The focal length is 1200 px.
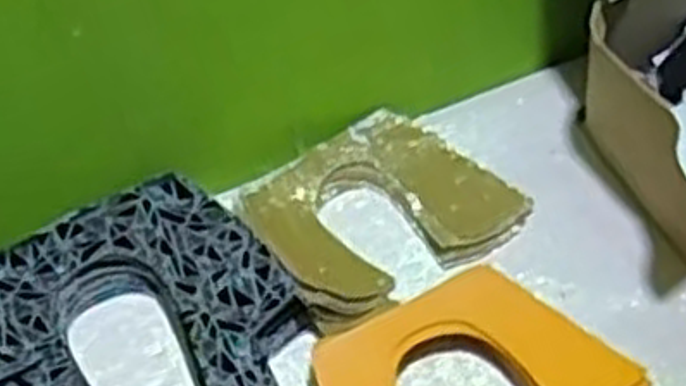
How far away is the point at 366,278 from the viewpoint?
711mm

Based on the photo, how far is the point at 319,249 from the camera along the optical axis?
28.68 inches

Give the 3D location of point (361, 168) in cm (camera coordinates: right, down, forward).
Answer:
(1.2, -1.6, 76.9)

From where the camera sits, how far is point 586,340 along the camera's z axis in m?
0.650

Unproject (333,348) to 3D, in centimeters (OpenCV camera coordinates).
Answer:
(-0.5, 8.5, 65.1)

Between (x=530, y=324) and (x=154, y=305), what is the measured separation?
0.225 metres

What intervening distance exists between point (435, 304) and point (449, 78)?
205 mm

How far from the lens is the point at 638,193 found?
731 mm

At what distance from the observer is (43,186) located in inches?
29.31

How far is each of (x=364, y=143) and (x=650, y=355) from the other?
0.234 m

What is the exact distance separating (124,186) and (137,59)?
0.280 ft

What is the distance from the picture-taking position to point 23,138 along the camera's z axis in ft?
2.328

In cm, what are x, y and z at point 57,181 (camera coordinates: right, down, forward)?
(-17.6, -0.7, 74.7)

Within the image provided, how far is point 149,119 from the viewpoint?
0.744 metres

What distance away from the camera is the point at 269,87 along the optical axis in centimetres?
76.6

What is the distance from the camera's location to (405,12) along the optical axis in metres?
0.787
